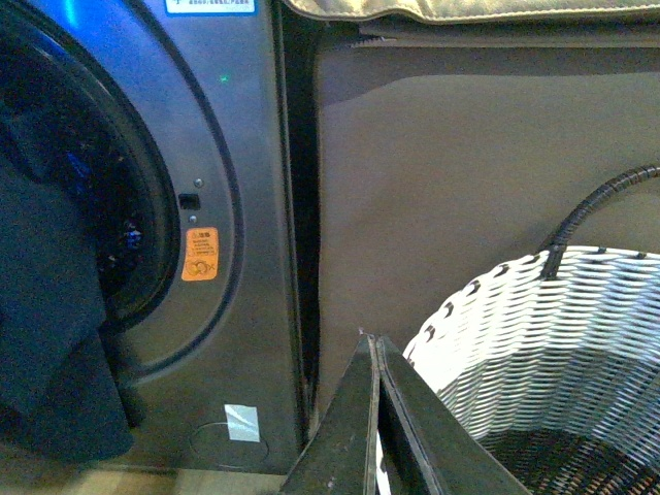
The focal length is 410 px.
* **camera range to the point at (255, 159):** 33.9 centimeters
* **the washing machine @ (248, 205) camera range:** 36.3 centimeters
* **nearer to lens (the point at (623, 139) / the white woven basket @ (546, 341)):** the point at (623, 139)
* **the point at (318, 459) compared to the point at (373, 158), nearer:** the point at (318, 459)
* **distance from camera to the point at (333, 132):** 34.4 centimeters
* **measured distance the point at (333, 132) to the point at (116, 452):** 51.7 centimeters
